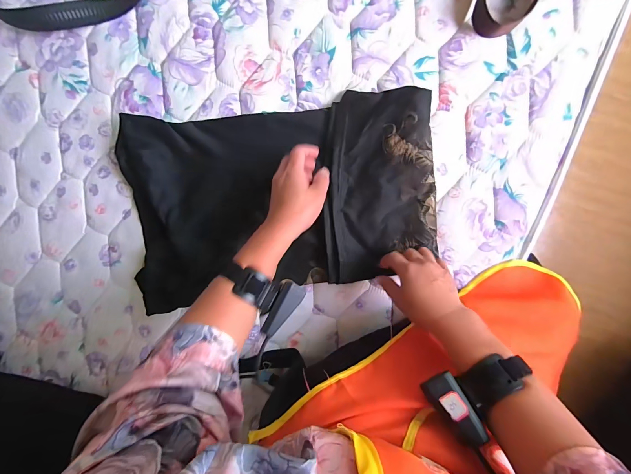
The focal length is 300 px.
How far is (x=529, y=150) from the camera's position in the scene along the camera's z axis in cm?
45.1

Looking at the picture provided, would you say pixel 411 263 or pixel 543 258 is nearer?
pixel 411 263

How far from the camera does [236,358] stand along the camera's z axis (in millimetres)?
314

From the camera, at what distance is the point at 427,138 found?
1.390 ft

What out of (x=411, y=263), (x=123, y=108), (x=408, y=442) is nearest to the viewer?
(x=408, y=442)

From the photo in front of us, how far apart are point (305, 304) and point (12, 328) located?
51.2 centimetres

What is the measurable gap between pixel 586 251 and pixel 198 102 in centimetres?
116.4

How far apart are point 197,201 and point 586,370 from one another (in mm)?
1248

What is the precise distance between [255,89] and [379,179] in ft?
0.797

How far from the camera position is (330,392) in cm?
35.5

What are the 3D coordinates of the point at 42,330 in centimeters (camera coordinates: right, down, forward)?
(-47.1, 16.2, 51.9)

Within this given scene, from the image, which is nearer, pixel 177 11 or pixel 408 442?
pixel 408 442

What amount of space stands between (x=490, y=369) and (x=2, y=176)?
0.785 m

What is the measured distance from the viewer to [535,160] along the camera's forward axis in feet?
1.479

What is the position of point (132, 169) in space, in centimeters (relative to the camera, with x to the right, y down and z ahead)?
(-28.4, -10.4, 46.6)

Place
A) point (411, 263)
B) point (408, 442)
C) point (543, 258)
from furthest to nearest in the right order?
point (543, 258)
point (411, 263)
point (408, 442)

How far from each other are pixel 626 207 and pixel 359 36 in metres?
1.010

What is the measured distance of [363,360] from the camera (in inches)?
15.42

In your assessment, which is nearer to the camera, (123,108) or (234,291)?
(234,291)

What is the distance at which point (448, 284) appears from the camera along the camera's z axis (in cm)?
39.2

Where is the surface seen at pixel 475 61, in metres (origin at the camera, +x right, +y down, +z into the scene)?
(0.237, -0.259, 0.445)

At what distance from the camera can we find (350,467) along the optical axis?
20.6 cm

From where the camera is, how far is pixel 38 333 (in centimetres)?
52.2
